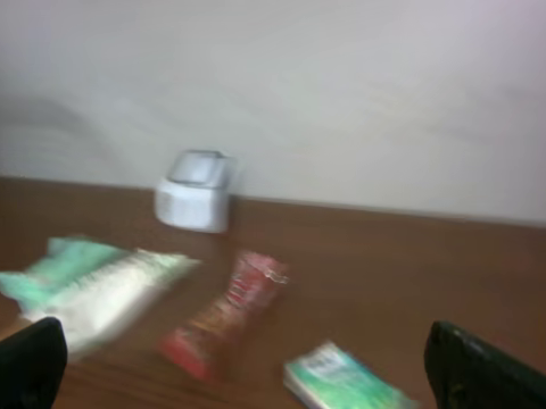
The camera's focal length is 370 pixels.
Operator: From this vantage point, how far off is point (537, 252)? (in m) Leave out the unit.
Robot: 0.521
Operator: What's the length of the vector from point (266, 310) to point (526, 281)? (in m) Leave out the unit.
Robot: 0.316
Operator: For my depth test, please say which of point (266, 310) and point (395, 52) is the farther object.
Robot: point (395, 52)
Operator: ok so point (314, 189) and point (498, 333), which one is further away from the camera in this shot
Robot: point (314, 189)
